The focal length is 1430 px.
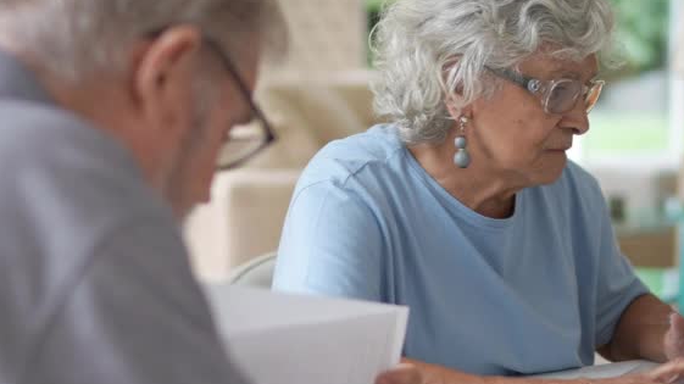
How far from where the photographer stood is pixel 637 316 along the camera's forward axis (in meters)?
2.06

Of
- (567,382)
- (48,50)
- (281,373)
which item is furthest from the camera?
(567,382)

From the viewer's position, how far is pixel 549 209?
6.58 ft

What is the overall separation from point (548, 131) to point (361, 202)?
0.94ft

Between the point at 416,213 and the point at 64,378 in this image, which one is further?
the point at 416,213

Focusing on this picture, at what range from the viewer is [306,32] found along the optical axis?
25.7 feet

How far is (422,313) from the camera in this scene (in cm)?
182

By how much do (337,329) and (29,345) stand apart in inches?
18.1

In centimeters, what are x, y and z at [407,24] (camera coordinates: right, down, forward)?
(9, -23, 194)

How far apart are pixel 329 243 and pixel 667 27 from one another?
7730mm

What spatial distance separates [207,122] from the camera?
3.21ft

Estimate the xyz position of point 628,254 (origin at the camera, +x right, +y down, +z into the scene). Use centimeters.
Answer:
(114, 25, 564)

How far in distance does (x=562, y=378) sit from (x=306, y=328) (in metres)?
0.63

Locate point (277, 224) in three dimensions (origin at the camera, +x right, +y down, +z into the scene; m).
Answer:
(-0.24, 0.12, 5.31)

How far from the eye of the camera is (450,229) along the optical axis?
186 cm

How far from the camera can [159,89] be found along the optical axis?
3.05ft

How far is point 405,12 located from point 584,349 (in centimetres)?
55

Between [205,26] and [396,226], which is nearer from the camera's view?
[205,26]

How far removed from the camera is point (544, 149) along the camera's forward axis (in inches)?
74.6

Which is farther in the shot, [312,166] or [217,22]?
[312,166]

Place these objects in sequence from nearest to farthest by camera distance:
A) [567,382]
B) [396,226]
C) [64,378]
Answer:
1. [64,378]
2. [567,382]
3. [396,226]

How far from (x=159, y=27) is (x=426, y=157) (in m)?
1.04

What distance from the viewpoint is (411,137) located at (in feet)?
6.34
